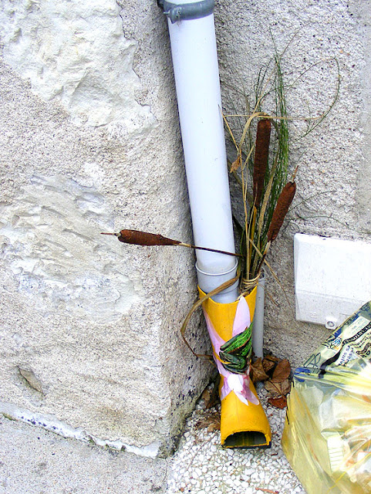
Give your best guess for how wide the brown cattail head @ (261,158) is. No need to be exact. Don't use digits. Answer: Three centimetres.
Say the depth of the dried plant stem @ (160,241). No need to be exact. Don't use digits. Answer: One hundred fifty centimetres.
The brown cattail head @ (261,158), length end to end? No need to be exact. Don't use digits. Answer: Eighteen centimetres.
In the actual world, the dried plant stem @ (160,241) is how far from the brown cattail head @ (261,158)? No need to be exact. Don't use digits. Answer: Twenty-six centimetres.
